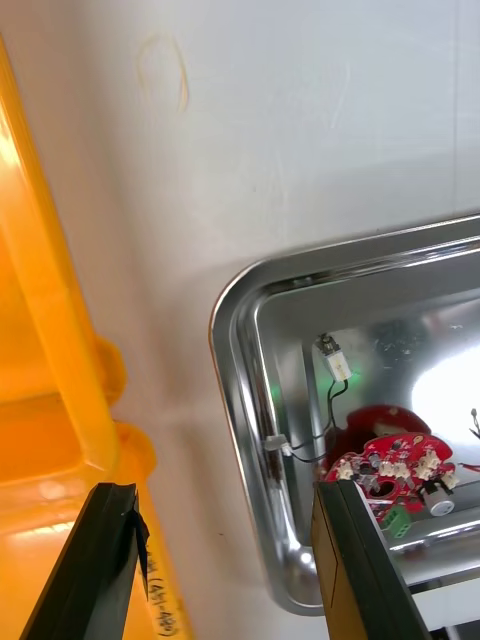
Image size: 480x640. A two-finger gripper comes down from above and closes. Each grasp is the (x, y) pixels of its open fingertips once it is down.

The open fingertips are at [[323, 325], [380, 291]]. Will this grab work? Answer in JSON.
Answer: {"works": false, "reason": "misses"}

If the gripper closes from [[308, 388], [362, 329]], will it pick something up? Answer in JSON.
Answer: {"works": true}

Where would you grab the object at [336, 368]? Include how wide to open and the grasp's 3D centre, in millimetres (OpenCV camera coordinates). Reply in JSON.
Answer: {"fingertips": [[307, 369], [358, 348]], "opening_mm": 34, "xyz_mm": [62, 29, 237]}

